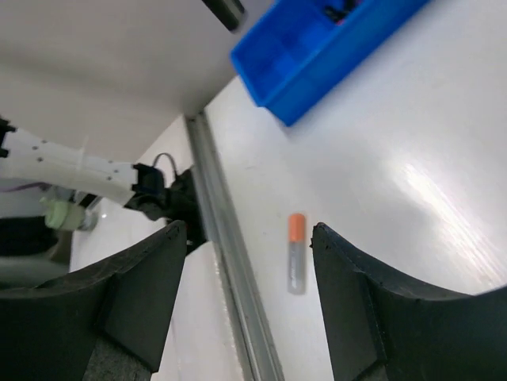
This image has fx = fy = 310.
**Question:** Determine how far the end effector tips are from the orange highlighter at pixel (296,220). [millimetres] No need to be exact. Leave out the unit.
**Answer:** 332

